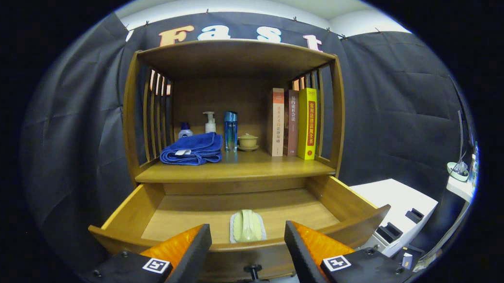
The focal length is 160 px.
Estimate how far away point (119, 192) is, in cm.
81.2
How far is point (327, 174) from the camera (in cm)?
39.9
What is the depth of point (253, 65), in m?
0.451
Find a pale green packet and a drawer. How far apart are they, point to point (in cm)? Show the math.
Pale green packet: pixel (247, 226), depth ~ 30.9 cm
Drawer: pixel (135, 215), depth ~ 28.0 cm
Gap across the image ~ 25.7 cm
Depth gap = 30.9 - 28.0 = 2.9 cm
Distance = sqrt(gap across the image**2 + depth gap**2) = sqrt(25.7**2 + 2.9**2) = 25.9 cm
